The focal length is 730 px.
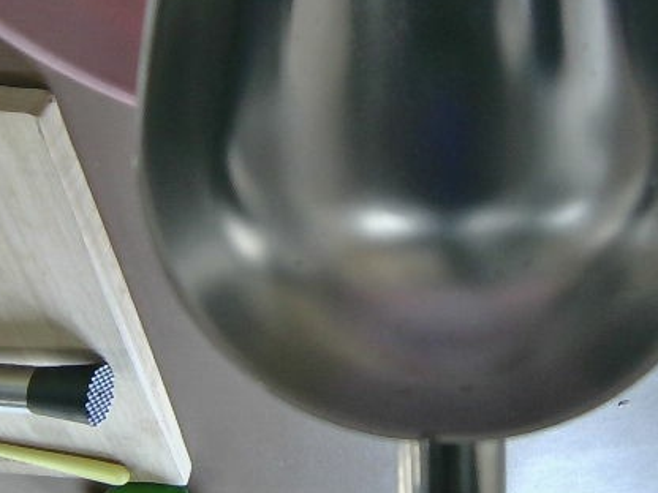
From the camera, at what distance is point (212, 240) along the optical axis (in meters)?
0.112

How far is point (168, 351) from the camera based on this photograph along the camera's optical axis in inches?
16.69

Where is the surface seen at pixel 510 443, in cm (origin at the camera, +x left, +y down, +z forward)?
(-11.5, 12.4, 46.6)

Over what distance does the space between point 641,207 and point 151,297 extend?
0.313 m

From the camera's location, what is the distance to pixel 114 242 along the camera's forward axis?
1.162 feet

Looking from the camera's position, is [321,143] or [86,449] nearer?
[321,143]

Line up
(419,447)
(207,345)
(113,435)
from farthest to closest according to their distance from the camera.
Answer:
(113,435) > (207,345) > (419,447)

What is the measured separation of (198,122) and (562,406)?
0.070 meters

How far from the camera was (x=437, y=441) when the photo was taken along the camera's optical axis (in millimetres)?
102

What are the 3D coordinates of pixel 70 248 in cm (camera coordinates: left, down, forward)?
(11.5, 0.1, 33.8)

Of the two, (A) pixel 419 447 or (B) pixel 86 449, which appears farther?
(B) pixel 86 449

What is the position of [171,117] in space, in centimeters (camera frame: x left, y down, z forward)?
(2.4, -2.0, 11.3)

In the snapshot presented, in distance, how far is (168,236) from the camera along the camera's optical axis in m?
0.115

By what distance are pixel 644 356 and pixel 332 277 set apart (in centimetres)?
5.6

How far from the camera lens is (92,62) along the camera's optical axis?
0.159 m

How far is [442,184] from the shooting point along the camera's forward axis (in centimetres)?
10.5

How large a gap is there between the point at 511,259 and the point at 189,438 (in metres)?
0.434

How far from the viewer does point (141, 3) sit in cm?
16.6

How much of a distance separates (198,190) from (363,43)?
0.109 ft

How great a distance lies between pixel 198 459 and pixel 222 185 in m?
0.450

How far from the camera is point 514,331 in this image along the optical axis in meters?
0.105

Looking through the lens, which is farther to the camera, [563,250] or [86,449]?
[86,449]

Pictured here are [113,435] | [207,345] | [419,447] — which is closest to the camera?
[419,447]
